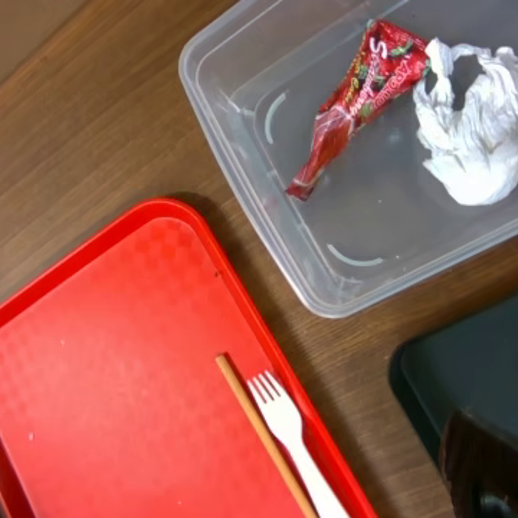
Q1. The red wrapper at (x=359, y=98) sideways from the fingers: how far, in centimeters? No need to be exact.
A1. Roughly 10 cm right.

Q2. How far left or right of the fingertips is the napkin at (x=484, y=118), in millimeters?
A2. Something like 164 mm right.

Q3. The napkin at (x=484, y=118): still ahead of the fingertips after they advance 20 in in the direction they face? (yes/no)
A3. No

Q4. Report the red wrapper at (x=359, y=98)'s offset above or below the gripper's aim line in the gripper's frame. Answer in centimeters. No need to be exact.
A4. You'd move 4 cm up.

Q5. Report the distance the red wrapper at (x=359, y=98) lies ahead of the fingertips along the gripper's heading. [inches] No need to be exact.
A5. Close to 11 in.

